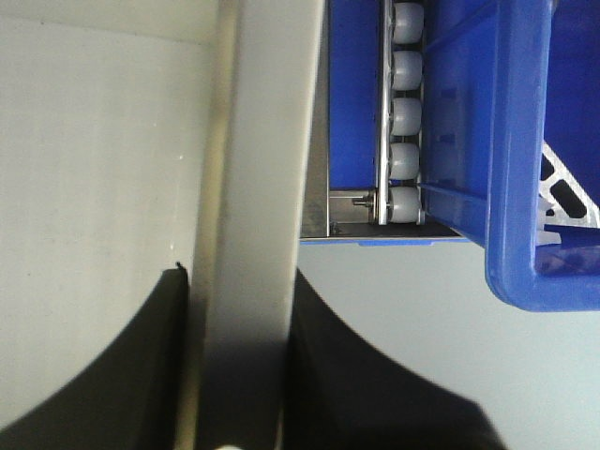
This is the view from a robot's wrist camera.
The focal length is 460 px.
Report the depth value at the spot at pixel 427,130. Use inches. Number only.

14.5

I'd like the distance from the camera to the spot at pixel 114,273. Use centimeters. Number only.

29.5

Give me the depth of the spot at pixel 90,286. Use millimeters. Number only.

295

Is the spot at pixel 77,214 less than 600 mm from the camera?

Yes

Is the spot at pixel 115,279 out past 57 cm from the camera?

No

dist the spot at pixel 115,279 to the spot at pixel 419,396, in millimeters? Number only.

266

